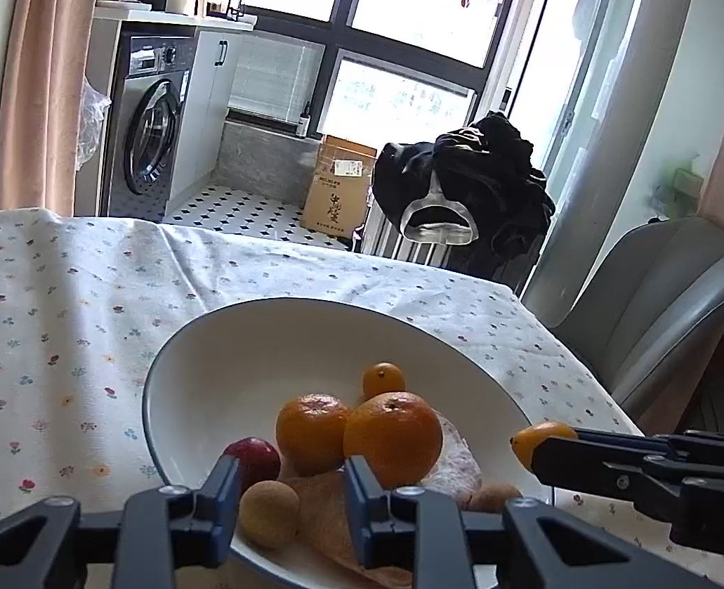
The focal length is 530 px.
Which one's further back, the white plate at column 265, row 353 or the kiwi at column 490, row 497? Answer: the white plate
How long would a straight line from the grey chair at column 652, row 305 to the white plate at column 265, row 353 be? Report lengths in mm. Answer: 1028 millimeters
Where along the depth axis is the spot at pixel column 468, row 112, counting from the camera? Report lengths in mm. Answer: 2646 millimeters
